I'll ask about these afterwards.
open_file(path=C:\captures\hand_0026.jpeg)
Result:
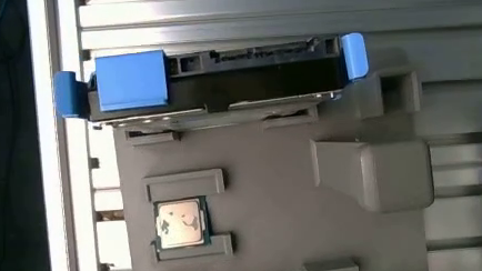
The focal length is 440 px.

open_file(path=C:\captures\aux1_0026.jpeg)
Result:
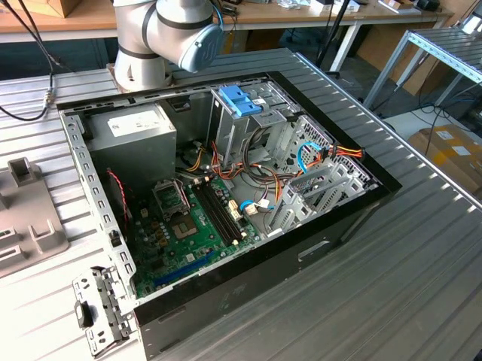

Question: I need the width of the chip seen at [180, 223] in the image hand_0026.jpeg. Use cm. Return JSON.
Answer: {"estimate_cm": 3.8}

